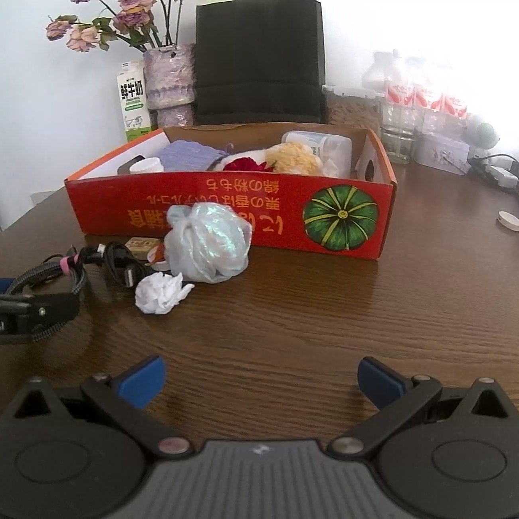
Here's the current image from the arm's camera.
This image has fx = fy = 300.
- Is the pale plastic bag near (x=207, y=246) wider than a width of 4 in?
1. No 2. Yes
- 1.
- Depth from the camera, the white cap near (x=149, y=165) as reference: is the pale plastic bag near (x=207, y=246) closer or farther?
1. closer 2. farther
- 1.
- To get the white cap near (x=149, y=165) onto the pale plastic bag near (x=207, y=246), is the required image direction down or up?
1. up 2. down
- 2.
